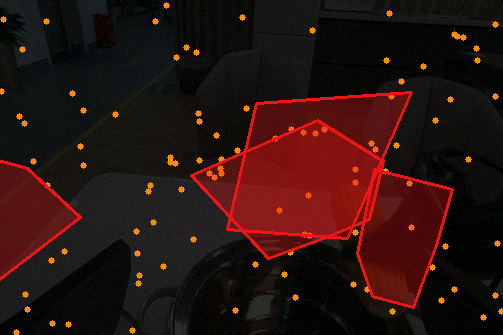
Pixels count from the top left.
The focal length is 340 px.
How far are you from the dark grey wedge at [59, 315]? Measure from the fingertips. 5.6 cm.
